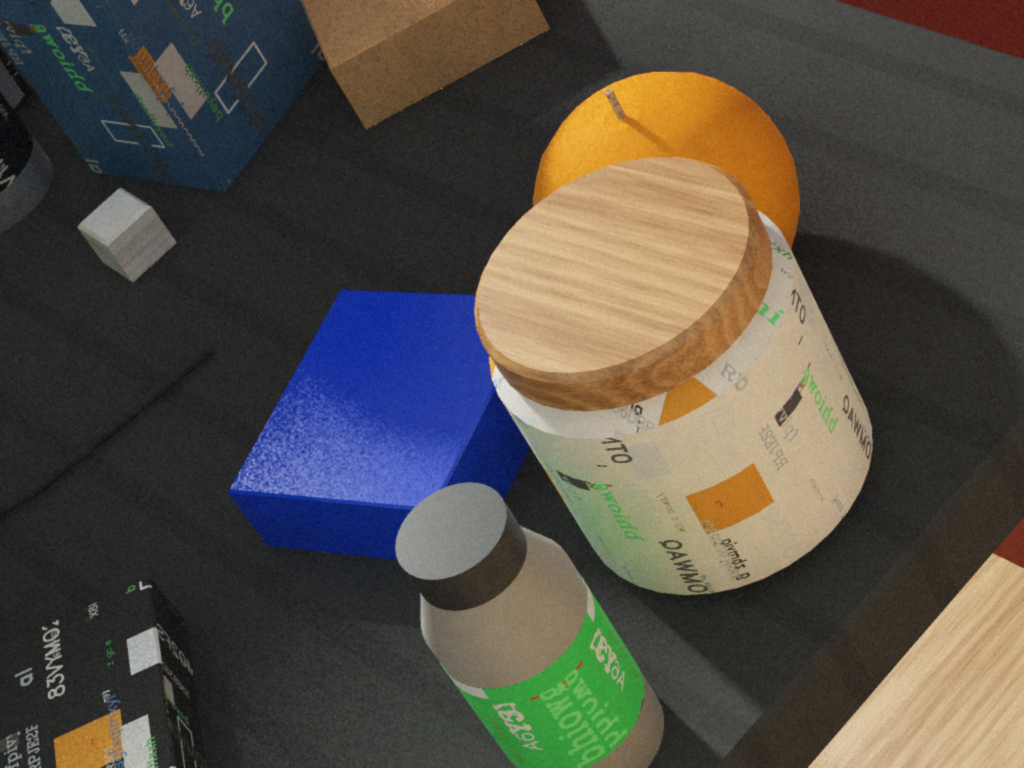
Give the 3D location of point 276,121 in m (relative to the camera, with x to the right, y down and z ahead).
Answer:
(-0.086, -0.095, 0.956)

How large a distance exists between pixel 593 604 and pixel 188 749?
0.146 meters

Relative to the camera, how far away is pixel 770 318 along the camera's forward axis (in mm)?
677

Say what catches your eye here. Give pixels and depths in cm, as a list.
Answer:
- cube [127, 234]: 91.8 cm
- bottle [525, 637]: 65.1 cm

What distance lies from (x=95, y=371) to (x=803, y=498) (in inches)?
11.84

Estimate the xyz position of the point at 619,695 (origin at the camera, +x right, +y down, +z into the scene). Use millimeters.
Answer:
(28, 80, 680)

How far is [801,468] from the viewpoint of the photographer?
0.698 m

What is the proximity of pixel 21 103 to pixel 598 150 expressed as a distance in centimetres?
35.6

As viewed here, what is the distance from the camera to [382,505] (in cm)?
76.1

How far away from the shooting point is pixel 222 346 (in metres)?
0.885

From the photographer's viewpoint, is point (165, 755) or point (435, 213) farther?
point (435, 213)

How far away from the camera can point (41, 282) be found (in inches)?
37.48

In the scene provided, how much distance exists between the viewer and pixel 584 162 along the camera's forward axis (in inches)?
29.85

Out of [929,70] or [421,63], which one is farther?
[421,63]

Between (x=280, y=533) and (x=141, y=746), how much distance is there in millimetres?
88

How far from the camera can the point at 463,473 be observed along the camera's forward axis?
0.763 metres

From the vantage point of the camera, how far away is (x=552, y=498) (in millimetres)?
776

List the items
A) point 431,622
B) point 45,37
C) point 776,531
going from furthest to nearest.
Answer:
point 45,37 → point 776,531 → point 431,622
